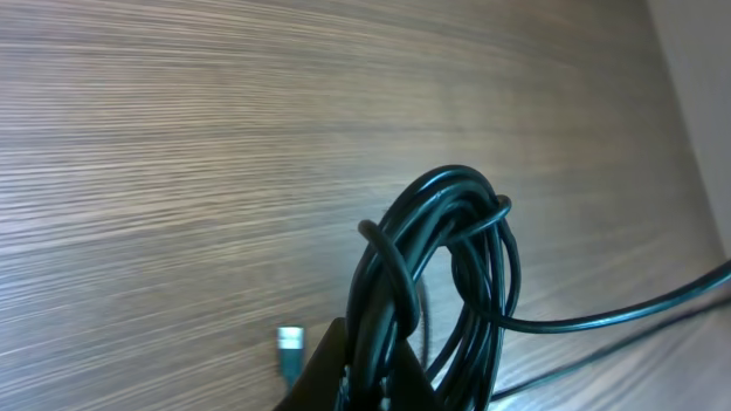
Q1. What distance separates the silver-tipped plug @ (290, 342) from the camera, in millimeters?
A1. 239 mm

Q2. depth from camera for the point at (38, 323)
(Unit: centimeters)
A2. 18.1 cm

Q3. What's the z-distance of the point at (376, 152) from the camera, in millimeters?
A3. 302 mm

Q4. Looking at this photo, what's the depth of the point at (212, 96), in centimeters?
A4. 24.5 cm

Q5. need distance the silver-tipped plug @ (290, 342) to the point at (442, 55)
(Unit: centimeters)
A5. 29.0 cm

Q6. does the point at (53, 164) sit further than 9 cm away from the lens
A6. yes

